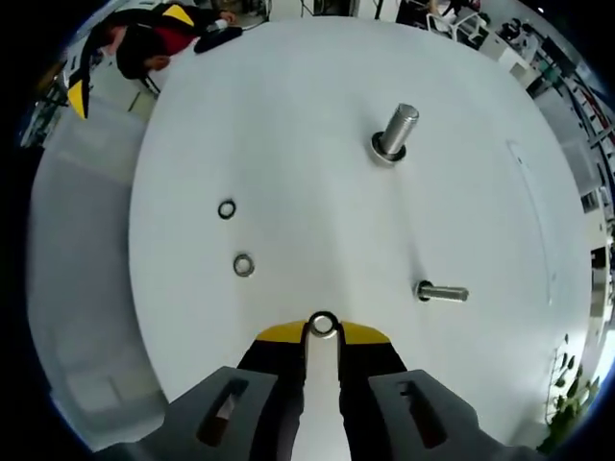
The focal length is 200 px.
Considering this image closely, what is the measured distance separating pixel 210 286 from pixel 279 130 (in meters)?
0.165

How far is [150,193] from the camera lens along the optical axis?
6.87 inches

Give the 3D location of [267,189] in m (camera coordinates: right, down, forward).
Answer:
(-0.042, -0.040, 0.174)

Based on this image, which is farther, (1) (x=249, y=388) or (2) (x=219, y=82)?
(2) (x=219, y=82)

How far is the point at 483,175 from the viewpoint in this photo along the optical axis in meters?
0.184

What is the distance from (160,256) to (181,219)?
0.044 m

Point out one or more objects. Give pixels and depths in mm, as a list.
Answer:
- held washer (324, 326): 116 mm

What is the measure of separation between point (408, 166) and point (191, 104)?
11.42 inches

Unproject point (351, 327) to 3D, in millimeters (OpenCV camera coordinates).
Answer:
(19, 47, 96)

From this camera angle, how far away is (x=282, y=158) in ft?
0.593

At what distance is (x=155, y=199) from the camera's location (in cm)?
17.3

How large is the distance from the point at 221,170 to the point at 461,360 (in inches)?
12.41

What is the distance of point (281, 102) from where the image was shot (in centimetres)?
19.8

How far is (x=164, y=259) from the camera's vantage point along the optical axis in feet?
0.525

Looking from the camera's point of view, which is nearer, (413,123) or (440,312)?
(413,123)

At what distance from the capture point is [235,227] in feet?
0.548

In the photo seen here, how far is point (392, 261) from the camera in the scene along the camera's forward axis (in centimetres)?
16.2

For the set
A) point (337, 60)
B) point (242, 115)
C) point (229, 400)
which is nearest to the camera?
point (229, 400)
